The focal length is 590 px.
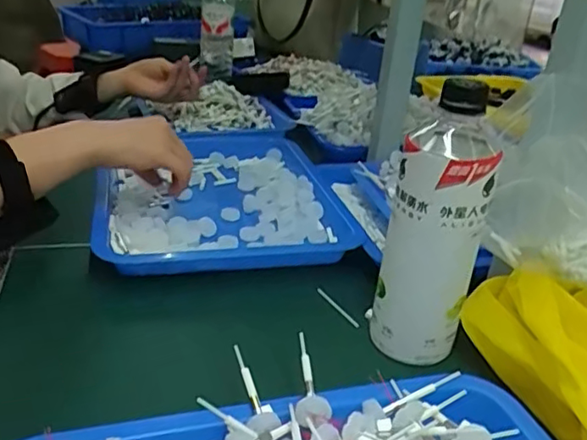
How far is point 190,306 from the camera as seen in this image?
1.730ft

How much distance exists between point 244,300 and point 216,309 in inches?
1.10

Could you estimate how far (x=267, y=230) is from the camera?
2.100 feet

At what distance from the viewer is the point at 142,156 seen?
0.572m

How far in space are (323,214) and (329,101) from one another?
0.338 meters

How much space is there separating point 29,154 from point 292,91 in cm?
62.2

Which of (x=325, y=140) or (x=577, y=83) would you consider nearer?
(x=577, y=83)

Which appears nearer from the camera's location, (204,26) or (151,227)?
(151,227)

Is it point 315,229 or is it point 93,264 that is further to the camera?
point 315,229

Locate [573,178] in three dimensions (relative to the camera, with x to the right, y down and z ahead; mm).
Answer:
(194, -29, 421)

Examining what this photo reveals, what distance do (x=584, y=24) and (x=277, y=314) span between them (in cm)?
33.7

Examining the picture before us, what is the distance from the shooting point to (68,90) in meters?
0.869

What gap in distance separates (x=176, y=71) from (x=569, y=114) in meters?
0.577

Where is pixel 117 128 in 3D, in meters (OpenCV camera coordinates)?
(-0.170, -0.089, 0.562)

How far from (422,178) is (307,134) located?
0.497 meters

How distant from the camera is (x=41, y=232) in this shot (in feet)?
1.813

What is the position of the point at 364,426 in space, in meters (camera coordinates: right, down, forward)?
(0.039, 0.115, 0.330)

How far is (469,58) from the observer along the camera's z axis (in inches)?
59.42

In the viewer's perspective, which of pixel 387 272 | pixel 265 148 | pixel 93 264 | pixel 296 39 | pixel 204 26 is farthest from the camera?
pixel 296 39

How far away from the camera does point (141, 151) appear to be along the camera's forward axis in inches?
22.26

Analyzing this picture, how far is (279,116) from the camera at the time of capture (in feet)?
3.218

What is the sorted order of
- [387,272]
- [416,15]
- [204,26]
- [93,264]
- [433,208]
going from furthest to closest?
[204,26]
[416,15]
[93,264]
[387,272]
[433,208]

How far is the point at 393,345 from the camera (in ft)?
1.541
